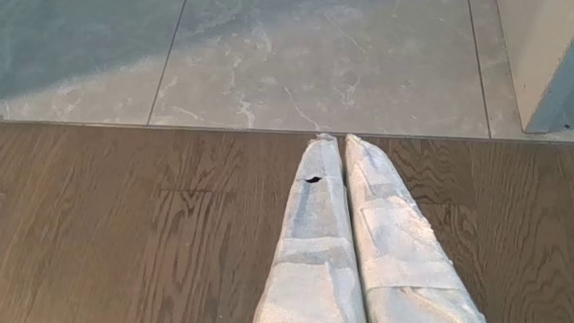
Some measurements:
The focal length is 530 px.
What is the distance between the camera and the spot at pixel x=524, y=131? A rough figure will do. Don't use digits.
Ninety-two centimetres

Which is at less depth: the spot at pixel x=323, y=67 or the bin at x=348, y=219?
Not visible

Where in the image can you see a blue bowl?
No blue bowl in this image

